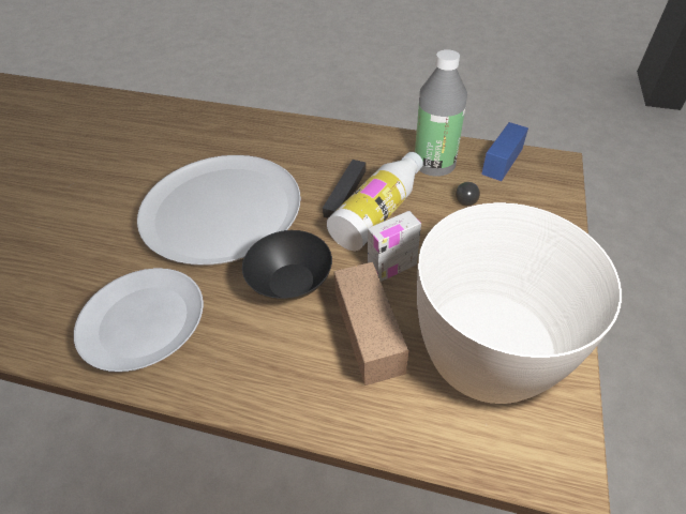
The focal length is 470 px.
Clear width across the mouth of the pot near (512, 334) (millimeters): 177mm
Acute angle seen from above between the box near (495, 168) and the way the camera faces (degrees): 36°
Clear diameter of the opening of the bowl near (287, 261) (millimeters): 104mm
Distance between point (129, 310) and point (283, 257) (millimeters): 190mm
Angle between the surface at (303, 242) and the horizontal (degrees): 58°
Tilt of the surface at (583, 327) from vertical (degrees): 9°
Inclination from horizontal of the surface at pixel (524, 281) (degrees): 76°
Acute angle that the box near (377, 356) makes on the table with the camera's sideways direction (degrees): 75°
